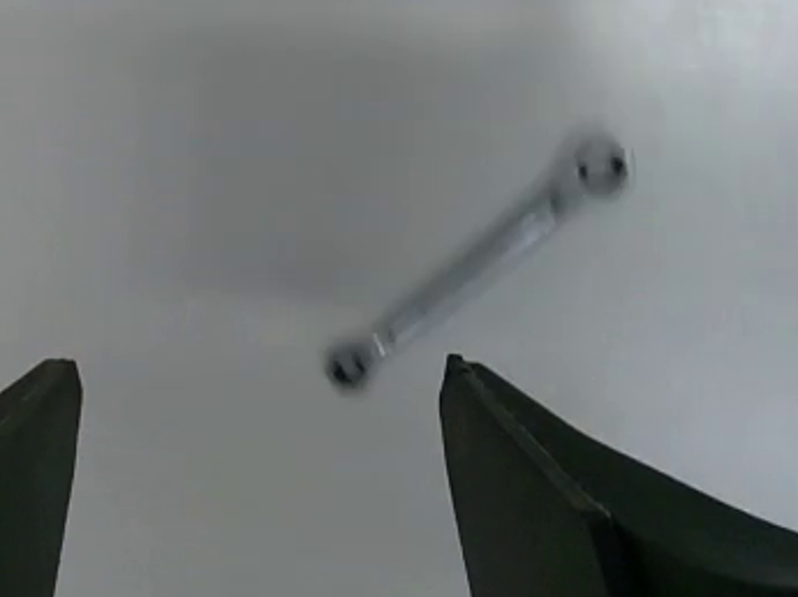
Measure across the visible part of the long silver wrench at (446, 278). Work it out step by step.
Actual size ≈ 13.7 cm
Edge pixels: (327, 367), (624, 146)
Size in the image = √((624 − 327)² + (367 − 146)²) = 370 px
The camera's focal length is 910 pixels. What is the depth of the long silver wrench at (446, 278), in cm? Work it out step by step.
Depth = focal length × actual size ÷ size in the image = 910 × 13.7 ÷ 370 = 33.7 cm
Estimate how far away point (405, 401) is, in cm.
35.7
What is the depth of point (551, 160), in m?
0.318
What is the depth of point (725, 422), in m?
0.328
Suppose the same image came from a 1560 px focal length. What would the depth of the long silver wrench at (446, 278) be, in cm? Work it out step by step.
Depth = focal length × actual size ÷ size in the image = 1560 × 13.7 ÷ 370 = 57.8 cm
